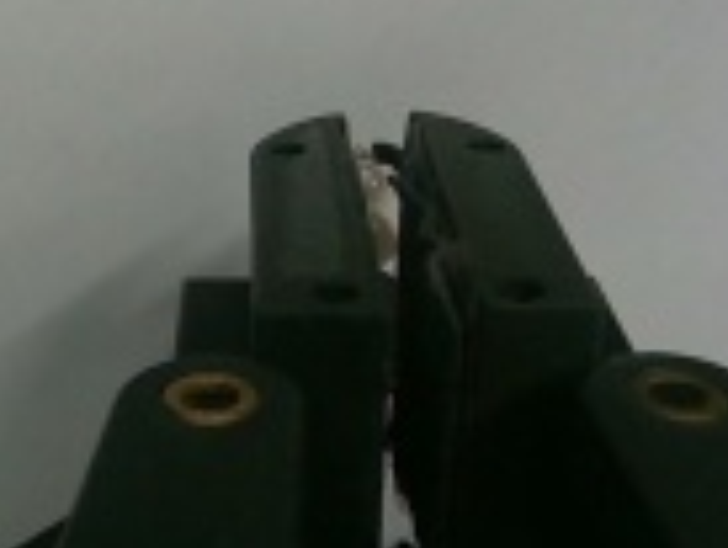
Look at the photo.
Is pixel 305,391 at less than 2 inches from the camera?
no
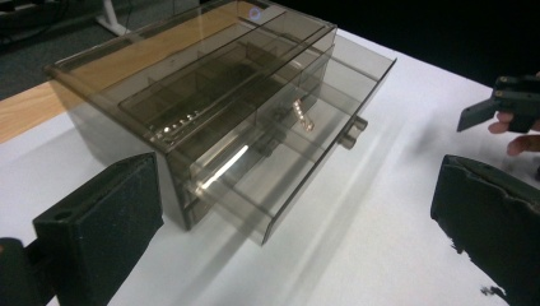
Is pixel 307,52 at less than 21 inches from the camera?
yes
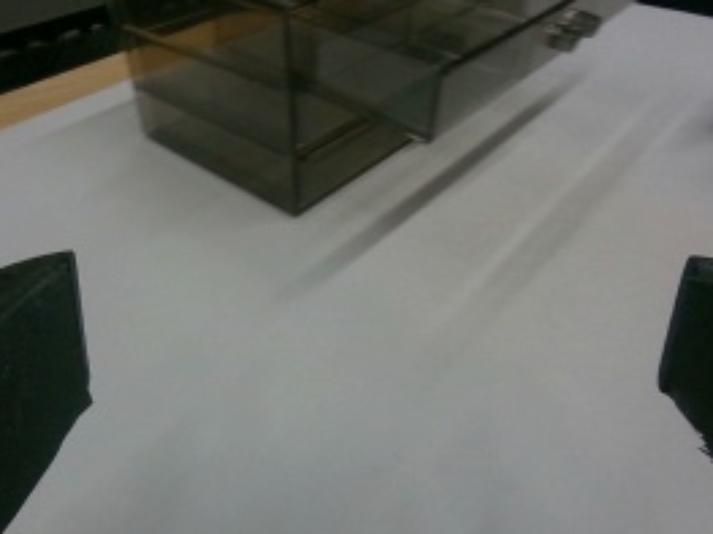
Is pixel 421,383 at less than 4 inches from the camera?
no
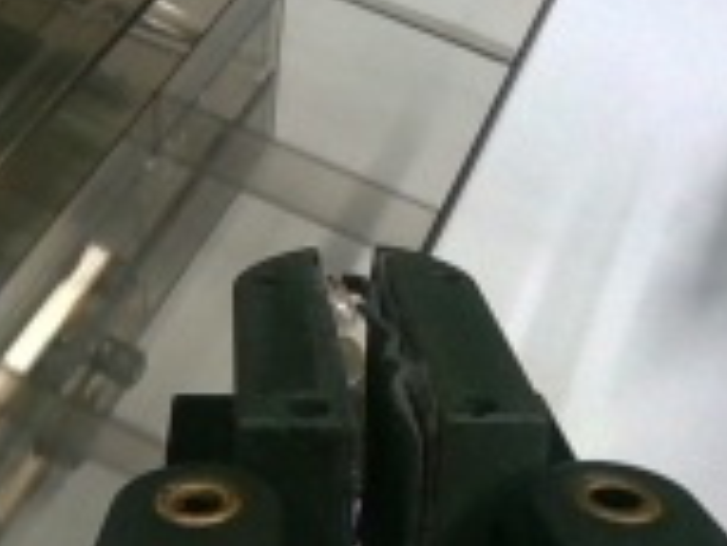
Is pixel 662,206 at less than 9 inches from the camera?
no
